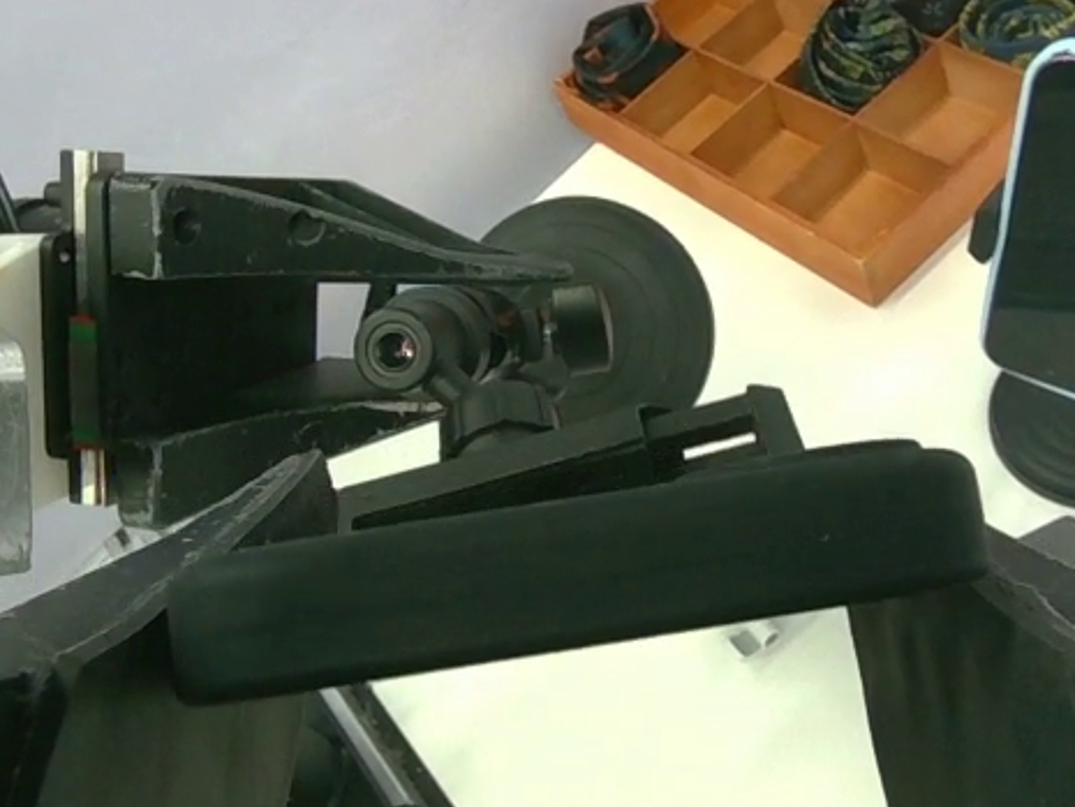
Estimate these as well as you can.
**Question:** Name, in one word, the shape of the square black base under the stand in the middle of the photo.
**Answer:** Round

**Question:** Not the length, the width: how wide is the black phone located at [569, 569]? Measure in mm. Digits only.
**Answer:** 12

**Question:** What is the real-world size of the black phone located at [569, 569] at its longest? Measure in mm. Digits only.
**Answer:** 71

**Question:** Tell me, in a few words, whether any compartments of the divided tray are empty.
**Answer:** Yes, several are empty.

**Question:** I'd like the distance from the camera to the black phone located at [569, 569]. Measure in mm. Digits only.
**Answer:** 85

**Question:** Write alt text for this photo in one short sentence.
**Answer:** Black robot grippers around a dark device on a stand, with a divided wooden tray on a white table behind.

